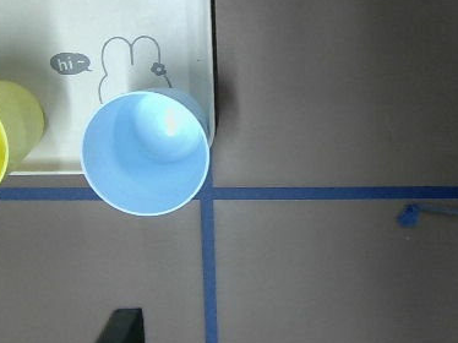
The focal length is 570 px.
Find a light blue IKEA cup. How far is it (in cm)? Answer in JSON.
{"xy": [146, 150], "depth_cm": 39.5}
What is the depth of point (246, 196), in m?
0.420
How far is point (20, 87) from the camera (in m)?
0.388
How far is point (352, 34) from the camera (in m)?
0.397
